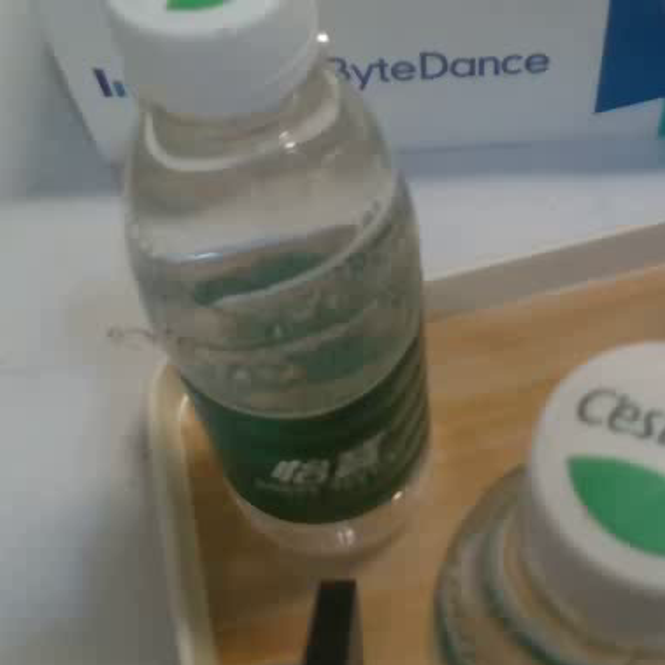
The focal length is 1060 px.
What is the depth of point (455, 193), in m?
0.379
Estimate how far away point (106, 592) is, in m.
0.318
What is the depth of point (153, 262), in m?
0.198
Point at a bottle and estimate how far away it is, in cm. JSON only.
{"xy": [272, 232], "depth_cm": 19.0}
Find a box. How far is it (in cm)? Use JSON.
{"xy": [451, 71], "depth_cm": 35.9}
